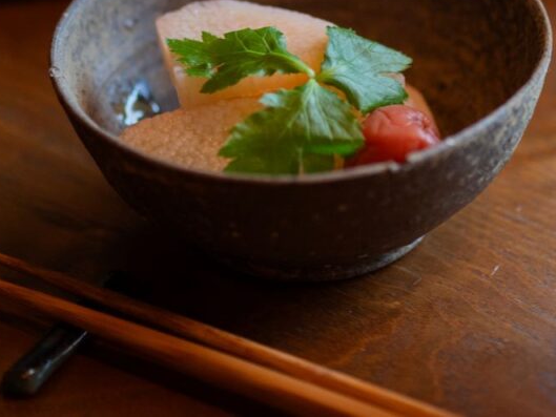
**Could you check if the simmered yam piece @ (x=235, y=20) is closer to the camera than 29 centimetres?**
No.

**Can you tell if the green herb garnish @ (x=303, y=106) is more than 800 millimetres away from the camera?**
No.

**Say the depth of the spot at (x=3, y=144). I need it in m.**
0.537

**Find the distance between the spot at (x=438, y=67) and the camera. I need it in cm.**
52.6

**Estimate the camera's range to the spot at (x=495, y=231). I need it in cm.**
49.6

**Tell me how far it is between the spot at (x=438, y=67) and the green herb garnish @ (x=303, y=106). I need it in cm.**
7.9

